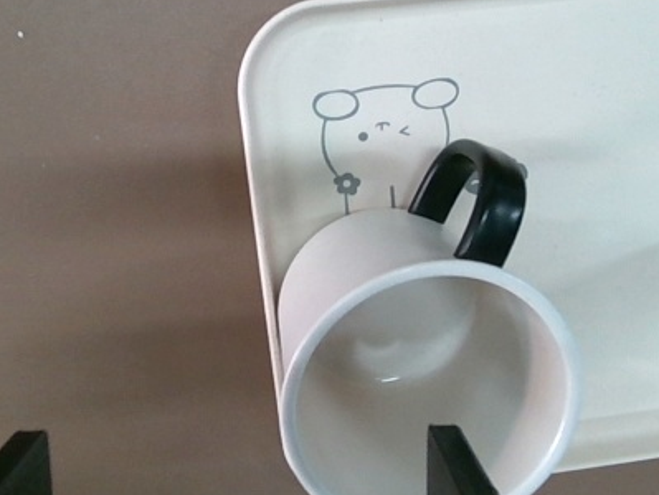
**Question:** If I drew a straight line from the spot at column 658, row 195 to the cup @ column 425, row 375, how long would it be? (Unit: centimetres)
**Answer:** 12.8 centimetres

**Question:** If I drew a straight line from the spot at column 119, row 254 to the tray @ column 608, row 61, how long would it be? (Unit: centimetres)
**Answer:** 21.6 centimetres

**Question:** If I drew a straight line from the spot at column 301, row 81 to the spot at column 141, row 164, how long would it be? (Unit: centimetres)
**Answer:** 7.2 centimetres

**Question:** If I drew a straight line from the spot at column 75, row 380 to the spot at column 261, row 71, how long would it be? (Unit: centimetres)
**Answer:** 15.5 centimetres

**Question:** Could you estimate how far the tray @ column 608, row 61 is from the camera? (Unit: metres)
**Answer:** 0.264 metres

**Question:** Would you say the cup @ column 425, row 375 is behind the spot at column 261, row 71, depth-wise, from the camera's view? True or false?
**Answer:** True

